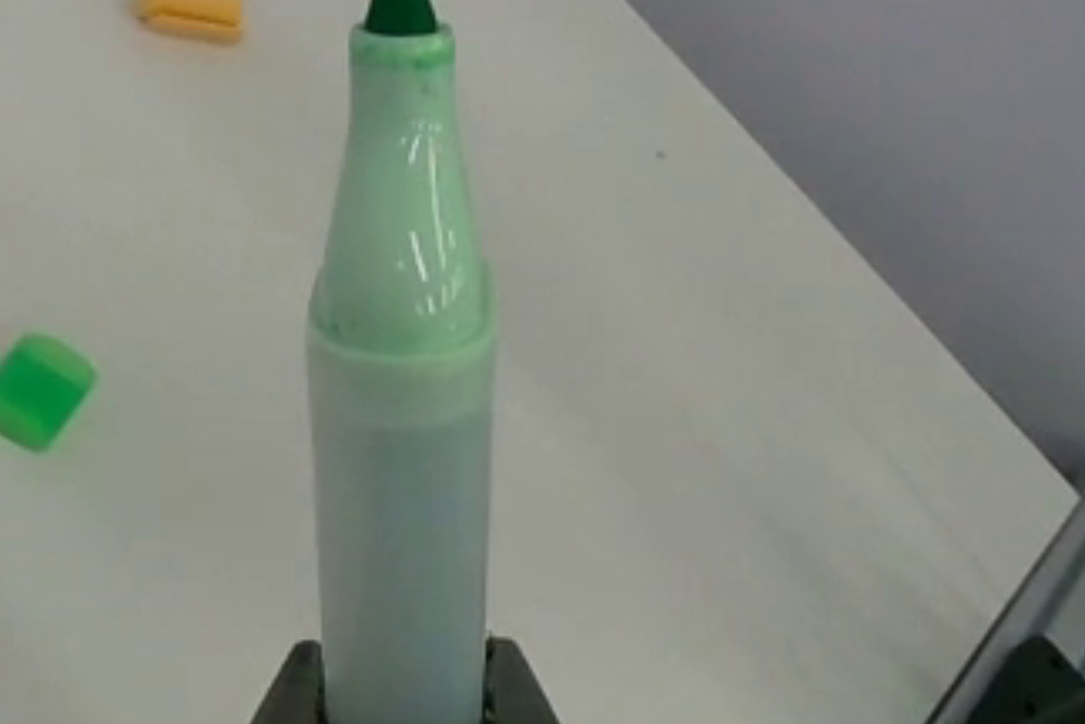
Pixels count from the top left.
**Question:** will need to grip the bright green cap located at (41, 383), how wide is it
Use metres.
**Answer:** 0.026 metres

**Question:** Guess how far the bright green cap located at (41, 383) is from the lens. Use metres.
**Answer:** 0.400 metres

**Question:** What's the depth of the pale grey-green stubby marker located at (406, 313) in this frame (metres)?
**Answer:** 0.093 metres

